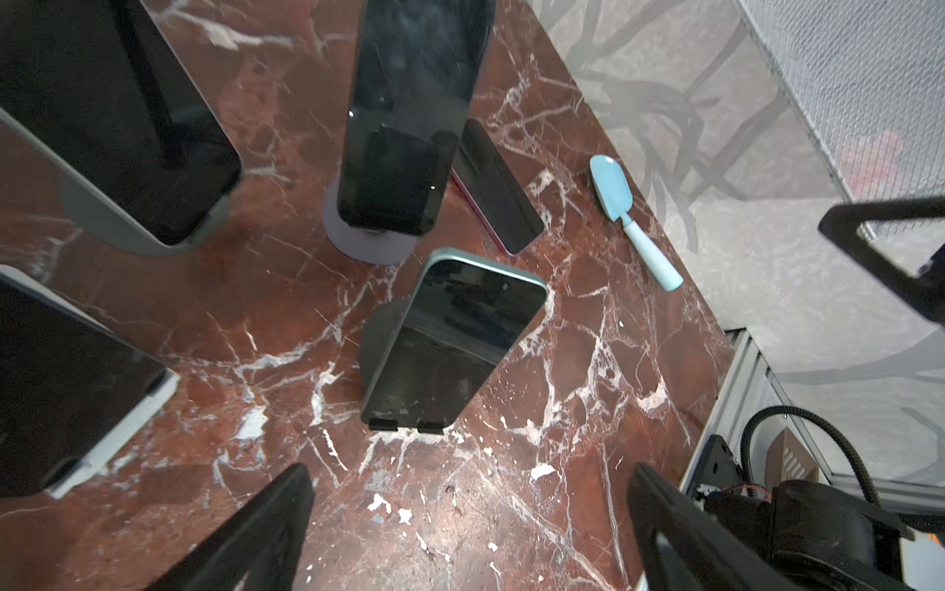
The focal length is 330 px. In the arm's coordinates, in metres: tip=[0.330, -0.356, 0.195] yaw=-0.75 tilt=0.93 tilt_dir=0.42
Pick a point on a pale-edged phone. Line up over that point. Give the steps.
Pale-edged phone: pixel (477, 300)
Spot straight below the gripper: (355, 449)
Offset right in the picture ≈ 0.029 m
Offset up in the picture ≈ 0.072 m
Picture right, in the arm's axes = (cos(yaw), sin(yaw)) = (cos(-0.75), sin(-0.75)) = (0.732, -0.682)
Picture up, in the arm's axes = (-sin(yaw), cos(yaw)) = (0.682, 0.732)
Move = offset right × picture right + offset up × picture up = 0.029 × (0.732, -0.682) + 0.072 × (0.682, 0.732) = (0.070, 0.033) m
New position = tip + move = (0.330, -0.356) + (0.070, 0.033) = (0.400, -0.323) m
Length of the move = √(0.070² + 0.033²) = 0.077 m
Already lined up (within 0.02 m)? 0.077 ≥ 0.02, so no
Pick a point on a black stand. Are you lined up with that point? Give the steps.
Black stand: pixel (372, 247)
Spot straight below the gripper: (355, 449)
Offset right in the picture ≈ -0.006 m, after correcting for the viewing angle (in raw pixels, the point is right of the landing spot)
Offset up in the picture ≈ 0.152 m
Picture right, in the arm's axes = (cos(yaw), sin(yaw)) = (cos(-0.75), sin(-0.75)) = (0.732, -0.682)
Picture up, in the arm's axes = (-sin(yaw), cos(yaw)) = (0.682, 0.732)
Move = offset right × picture right + offset up × picture up = -0.006 × (0.732, -0.682) + 0.152 × (0.682, 0.732) = (0.099, 0.115) m
New position = tip + move = (0.330, -0.356) + (0.099, 0.115) = (0.429, -0.241) m
Length of the move = √(0.099² + 0.115²) = 0.152 m
Lined up (within 0.02 m)? 0.152 ≥ 0.02, so no
